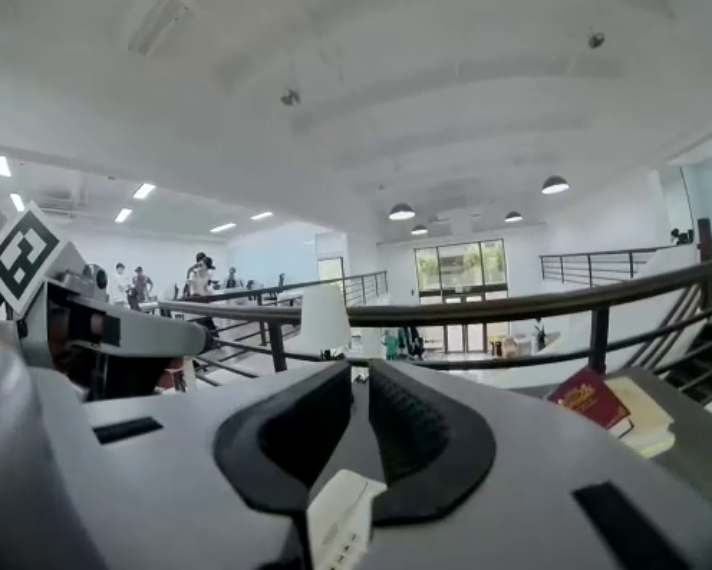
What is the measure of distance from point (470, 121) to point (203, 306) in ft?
15.108

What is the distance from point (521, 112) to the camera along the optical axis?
242.6 centimetres

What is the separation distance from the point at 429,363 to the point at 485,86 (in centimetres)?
382.9

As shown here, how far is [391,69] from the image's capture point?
197.9 cm

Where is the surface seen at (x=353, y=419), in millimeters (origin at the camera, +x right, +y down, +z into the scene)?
(-7, 397, 592)

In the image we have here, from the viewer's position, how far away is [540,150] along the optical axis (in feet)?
10.721

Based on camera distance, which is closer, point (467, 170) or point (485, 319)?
point (485, 319)

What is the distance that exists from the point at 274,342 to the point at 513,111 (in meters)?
4.670

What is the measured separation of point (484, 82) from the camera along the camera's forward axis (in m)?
2.023

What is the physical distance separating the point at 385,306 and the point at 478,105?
3.880 metres

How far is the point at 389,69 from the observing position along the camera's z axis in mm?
1978

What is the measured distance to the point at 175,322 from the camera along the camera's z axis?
14.5 cm

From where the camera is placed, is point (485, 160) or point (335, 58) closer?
point (335, 58)

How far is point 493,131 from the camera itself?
3.038 metres

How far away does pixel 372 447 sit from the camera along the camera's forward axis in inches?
18.75

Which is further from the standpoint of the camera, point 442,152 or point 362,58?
point 442,152

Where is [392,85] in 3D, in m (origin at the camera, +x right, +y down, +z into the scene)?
(0.511, -2.770, 2.236)
